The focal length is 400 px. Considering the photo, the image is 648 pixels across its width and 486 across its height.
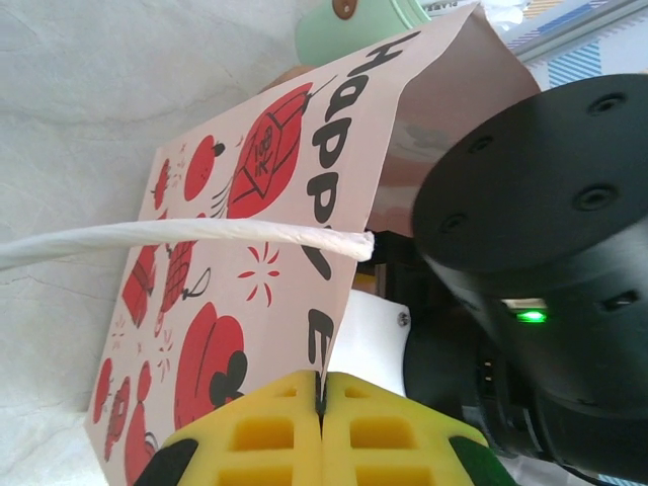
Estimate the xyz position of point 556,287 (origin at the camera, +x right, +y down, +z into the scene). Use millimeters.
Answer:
(43, 8, 71)

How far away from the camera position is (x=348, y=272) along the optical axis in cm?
9.5

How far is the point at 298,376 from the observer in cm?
8.5

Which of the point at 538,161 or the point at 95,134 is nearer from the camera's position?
the point at 538,161

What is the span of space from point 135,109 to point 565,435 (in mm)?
362

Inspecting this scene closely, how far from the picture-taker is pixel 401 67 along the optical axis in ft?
0.336

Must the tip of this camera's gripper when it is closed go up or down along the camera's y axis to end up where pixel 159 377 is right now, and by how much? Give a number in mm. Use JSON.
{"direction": "down", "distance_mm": 27}

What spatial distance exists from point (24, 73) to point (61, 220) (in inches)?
4.35

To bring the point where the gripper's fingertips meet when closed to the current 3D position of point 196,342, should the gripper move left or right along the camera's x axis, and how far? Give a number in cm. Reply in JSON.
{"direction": "left", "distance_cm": 4.9}

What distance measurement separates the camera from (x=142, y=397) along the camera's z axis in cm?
19.9

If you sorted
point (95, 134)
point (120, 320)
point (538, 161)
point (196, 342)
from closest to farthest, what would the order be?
point (538, 161) → point (196, 342) → point (120, 320) → point (95, 134)

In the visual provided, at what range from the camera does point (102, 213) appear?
313 mm

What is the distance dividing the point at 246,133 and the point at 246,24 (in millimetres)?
318

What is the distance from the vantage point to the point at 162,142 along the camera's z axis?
0.350m

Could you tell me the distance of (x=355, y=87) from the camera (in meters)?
0.114

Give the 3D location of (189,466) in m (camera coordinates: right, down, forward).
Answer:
(-0.018, 0.031, 0.056)

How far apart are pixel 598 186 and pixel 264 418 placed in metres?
0.072

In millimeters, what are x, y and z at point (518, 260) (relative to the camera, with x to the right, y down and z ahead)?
(36, 3, 72)

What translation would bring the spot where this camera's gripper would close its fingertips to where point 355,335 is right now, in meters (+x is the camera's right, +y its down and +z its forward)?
(0.013, -0.001, 0.057)

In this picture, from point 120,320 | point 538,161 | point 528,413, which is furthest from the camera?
point 120,320

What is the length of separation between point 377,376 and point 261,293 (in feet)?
0.199

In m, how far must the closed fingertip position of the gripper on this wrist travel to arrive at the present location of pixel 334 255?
0.033

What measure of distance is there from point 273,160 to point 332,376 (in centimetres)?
8.2

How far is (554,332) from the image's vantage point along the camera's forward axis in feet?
0.264

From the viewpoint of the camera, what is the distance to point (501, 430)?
136 millimetres

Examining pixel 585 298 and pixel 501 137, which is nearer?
pixel 585 298

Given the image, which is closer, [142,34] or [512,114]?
[512,114]
